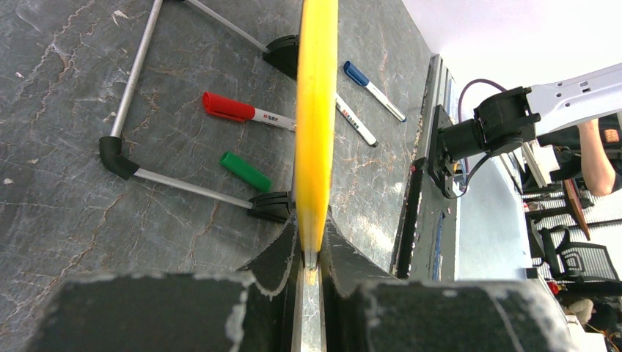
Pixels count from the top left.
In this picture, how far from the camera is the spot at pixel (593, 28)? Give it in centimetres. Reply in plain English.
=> The camera is separated from the spot at pixel (593, 28) by 64.6cm.
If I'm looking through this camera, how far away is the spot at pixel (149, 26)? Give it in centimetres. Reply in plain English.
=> In camera coordinates, the spot at pixel (149, 26) has a depth of 21.5cm.
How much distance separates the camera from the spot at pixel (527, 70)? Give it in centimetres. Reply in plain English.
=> The camera sees the spot at pixel (527, 70) at a depth of 74.4cm.
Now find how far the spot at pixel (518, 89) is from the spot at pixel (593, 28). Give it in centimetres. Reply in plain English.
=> The real-world distance between the spot at pixel (593, 28) and the spot at pixel (518, 89) is approximately 35.6cm.
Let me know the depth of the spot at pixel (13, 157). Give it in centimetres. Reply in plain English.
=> The distance between the lens and the spot at pixel (13, 157) is 14.8cm.
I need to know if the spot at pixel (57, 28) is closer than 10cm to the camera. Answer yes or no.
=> no
